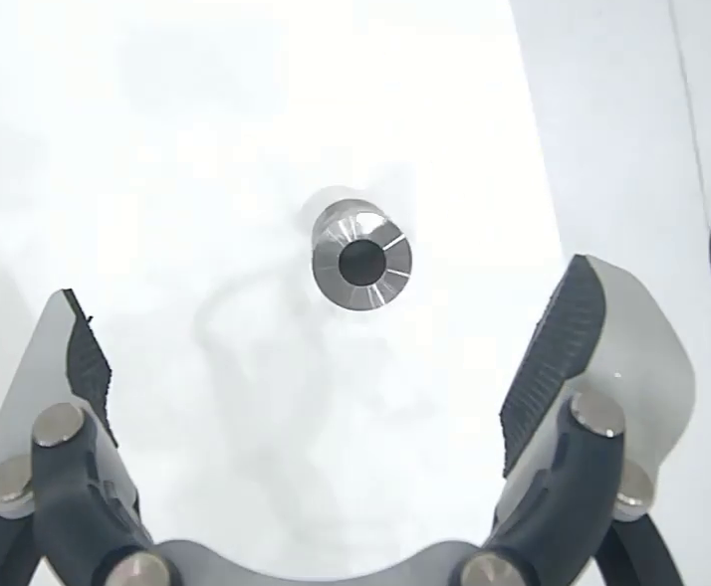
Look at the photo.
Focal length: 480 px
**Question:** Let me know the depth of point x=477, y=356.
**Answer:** 10.4 in

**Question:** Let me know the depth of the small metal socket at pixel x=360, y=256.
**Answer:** 7.3 in

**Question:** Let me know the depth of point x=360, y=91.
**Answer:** 8.4 in

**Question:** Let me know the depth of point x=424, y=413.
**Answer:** 10.8 in

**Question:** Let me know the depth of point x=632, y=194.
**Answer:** 32.9 in

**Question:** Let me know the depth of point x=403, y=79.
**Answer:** 8.4 in

